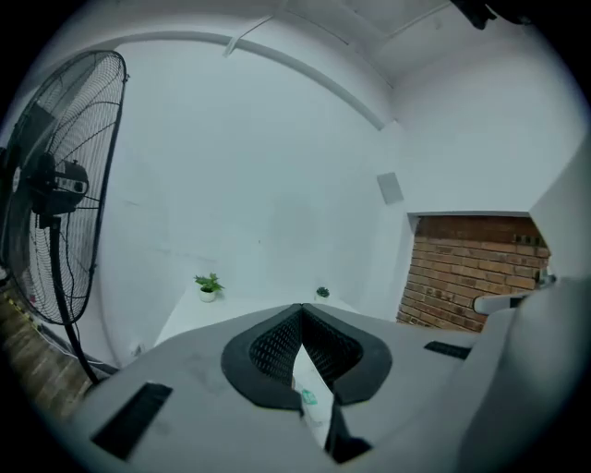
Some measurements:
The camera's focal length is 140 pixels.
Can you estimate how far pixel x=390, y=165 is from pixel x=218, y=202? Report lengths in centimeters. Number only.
103.1
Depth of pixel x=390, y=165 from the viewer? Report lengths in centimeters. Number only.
77.9
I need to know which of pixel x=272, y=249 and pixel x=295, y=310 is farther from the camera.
pixel x=272, y=249
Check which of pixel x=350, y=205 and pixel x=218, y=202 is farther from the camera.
pixel x=350, y=205
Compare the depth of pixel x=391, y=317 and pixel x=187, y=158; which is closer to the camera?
pixel x=187, y=158
